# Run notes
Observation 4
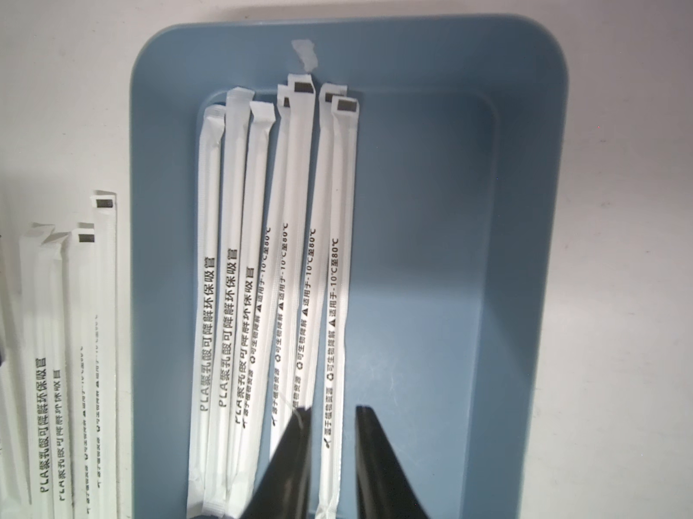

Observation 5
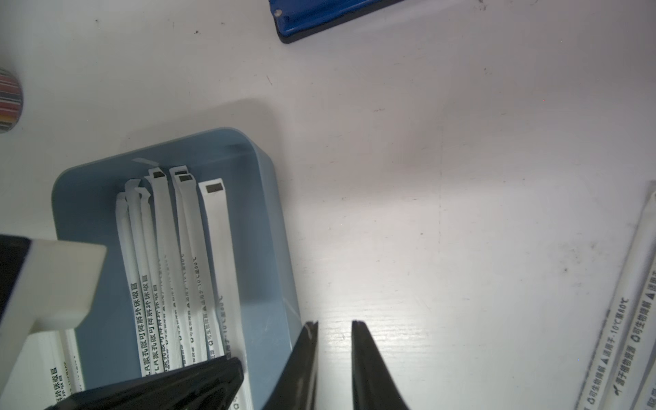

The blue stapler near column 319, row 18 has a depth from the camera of 17.5 centimeters.
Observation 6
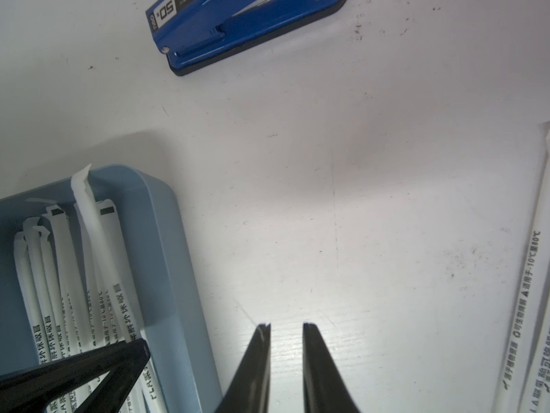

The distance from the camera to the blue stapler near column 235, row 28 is 18.1 centimeters.
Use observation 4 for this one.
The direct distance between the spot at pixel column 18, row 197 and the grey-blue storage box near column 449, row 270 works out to 26.9 centimeters.
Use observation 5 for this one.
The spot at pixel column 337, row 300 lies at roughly 19.1 centimeters from the camera.
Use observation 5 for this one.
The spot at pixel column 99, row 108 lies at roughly 21.9 centimeters from the camera.
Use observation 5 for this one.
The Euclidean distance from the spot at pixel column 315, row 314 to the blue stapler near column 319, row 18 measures 22.0 centimeters.
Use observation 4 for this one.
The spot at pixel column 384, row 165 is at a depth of 15.9 centimeters.
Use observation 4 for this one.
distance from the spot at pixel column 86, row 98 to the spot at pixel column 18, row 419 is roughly 20.6 centimeters
